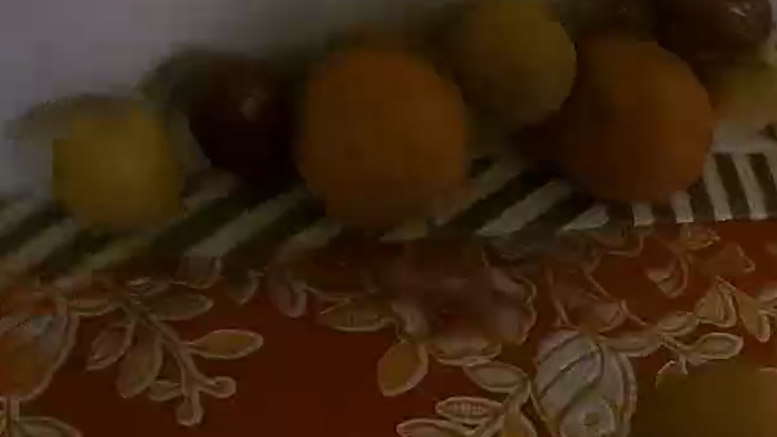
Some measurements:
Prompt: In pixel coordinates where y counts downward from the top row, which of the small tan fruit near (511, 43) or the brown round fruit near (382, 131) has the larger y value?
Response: the brown round fruit

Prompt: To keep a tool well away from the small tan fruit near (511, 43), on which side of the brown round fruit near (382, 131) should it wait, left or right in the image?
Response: left

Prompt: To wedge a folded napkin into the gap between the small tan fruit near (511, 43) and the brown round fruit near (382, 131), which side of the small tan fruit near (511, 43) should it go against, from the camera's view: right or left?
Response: left

